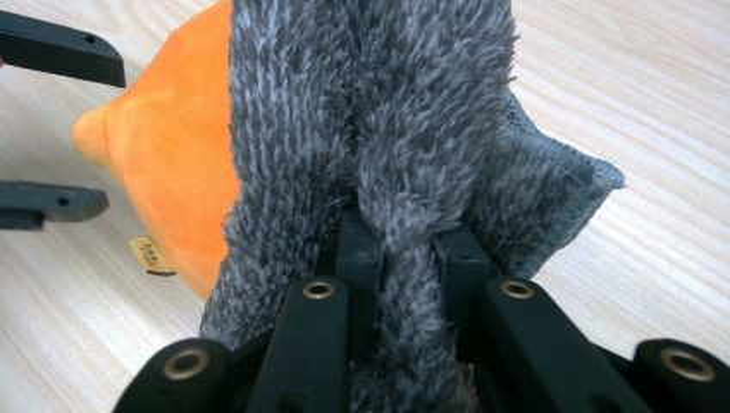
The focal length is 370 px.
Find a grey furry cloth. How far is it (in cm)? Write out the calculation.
Pixel: (381, 124)
Endpoints: (241, 186), (586, 221)
Size in the image = √((586 − 241)² + (221 − 186)²) = 347 px
True size ≈ 8.3 cm
Depth = focal length × true size / size in the image = 370 × 8.3 / 347 = 8.9 cm
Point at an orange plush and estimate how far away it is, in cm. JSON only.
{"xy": [154, 136], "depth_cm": 12.9}
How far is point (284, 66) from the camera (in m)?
0.08
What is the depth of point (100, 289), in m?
0.19
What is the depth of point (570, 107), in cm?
21.1
